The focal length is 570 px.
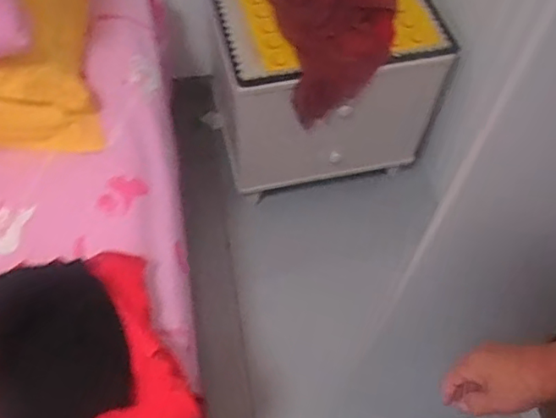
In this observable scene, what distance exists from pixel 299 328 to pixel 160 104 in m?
0.648

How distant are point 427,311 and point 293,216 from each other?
44.1 cm

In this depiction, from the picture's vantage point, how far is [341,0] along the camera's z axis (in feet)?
4.026

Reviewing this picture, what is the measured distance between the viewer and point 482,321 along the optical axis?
1354 millimetres

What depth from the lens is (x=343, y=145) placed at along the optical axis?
142.5 centimetres

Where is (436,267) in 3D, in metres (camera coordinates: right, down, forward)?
(0.379, 0.140, 1.357)

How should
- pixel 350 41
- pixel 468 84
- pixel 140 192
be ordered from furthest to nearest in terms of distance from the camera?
1. pixel 468 84
2. pixel 350 41
3. pixel 140 192

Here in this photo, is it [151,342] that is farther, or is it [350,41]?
[350,41]

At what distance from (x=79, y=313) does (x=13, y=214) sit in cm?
26.0

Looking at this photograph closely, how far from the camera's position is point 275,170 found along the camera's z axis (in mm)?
1477

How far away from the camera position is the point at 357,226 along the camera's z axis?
5.425ft

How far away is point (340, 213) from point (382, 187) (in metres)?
0.142

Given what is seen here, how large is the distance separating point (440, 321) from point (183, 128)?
0.867m

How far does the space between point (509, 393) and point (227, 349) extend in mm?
852

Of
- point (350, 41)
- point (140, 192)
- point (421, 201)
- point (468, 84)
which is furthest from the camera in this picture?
point (421, 201)

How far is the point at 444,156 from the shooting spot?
1517mm

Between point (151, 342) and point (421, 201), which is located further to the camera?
point (421, 201)

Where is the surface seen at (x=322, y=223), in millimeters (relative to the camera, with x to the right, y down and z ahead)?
(126, 42, 1622)

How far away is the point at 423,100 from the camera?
1.329 m

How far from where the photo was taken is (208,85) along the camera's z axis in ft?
5.423

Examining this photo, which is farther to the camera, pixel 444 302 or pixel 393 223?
pixel 393 223

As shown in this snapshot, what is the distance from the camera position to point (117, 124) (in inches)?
39.53

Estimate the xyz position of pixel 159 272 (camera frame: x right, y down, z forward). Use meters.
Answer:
(-0.184, 0.098, 0.893)
